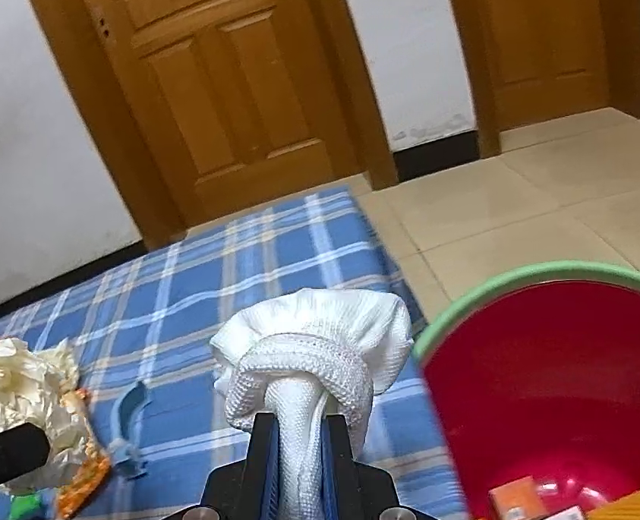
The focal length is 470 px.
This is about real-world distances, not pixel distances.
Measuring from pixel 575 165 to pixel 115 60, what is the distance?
174.7cm

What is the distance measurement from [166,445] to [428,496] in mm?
160

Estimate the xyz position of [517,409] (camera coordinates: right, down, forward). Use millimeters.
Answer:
(168, 122, 356)

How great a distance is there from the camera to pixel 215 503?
8.0 centimetres

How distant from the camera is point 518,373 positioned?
0.337 meters

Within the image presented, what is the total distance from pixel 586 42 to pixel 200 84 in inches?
66.58

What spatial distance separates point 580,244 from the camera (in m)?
1.162

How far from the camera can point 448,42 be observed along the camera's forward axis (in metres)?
1.497

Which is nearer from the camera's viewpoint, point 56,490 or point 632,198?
point 56,490

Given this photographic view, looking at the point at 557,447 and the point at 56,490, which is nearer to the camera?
the point at 56,490

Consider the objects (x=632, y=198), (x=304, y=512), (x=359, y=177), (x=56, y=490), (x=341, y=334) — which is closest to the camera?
(x=304, y=512)

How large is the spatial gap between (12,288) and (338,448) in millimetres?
2072

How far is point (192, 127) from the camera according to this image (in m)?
1.751

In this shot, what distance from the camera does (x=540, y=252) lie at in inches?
46.65

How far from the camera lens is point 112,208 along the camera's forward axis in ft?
5.314

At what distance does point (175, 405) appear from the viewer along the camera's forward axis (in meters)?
0.286

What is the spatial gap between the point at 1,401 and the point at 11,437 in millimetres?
26

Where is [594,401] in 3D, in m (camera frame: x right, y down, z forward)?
(0.234, 0.114, 0.335)

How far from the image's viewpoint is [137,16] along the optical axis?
1.494 meters

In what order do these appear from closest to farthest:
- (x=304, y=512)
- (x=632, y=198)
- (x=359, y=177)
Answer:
1. (x=304, y=512)
2. (x=632, y=198)
3. (x=359, y=177)

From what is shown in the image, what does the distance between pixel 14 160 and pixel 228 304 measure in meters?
1.563

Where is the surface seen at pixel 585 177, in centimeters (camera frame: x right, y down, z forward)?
(91.8, -30.6, 142.8)

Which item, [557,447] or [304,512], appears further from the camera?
[557,447]
